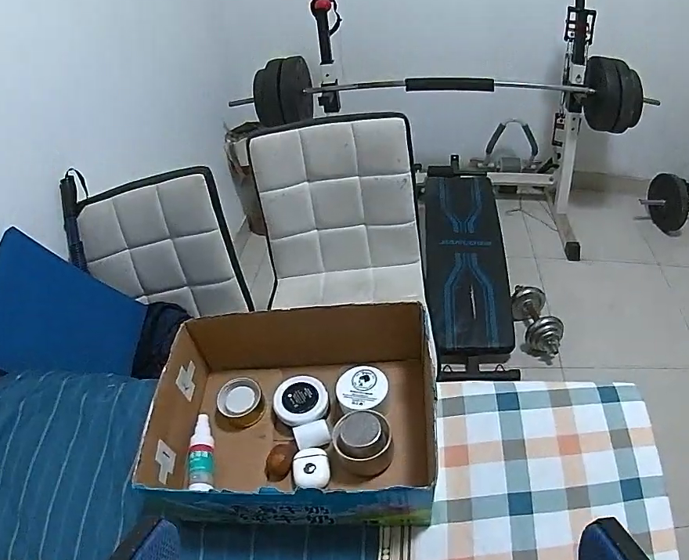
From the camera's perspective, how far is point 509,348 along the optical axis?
1425 millimetres

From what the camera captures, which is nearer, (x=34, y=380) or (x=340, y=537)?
(x=340, y=537)

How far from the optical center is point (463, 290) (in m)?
1.592

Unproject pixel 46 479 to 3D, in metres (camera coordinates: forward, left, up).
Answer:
(0.591, 0.464, -0.275)

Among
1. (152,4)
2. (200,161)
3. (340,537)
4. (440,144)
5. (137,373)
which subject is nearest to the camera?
(340,537)

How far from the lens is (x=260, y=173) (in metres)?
1.171

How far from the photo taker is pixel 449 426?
584mm

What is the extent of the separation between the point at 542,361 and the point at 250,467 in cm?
120.8

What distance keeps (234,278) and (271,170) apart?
28.1 cm

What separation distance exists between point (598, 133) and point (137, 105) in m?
1.966

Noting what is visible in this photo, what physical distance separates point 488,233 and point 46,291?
57.76 inches

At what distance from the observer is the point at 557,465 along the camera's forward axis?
20.39 inches

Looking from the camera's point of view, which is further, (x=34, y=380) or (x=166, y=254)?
(x=166, y=254)

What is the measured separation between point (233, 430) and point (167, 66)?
141.7cm

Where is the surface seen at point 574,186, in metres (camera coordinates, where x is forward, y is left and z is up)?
(2.289, -1.166, 0.531)

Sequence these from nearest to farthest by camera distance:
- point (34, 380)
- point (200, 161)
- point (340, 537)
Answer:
point (340, 537) < point (34, 380) < point (200, 161)

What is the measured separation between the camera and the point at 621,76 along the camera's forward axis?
148.4 cm

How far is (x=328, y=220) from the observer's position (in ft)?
4.085

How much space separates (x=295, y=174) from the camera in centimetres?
118.0

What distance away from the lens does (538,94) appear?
1941 millimetres

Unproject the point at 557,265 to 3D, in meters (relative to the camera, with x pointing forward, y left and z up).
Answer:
(1.855, -0.866, 0.088)

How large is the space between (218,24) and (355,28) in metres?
0.589

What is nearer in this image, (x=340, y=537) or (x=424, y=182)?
(x=340, y=537)
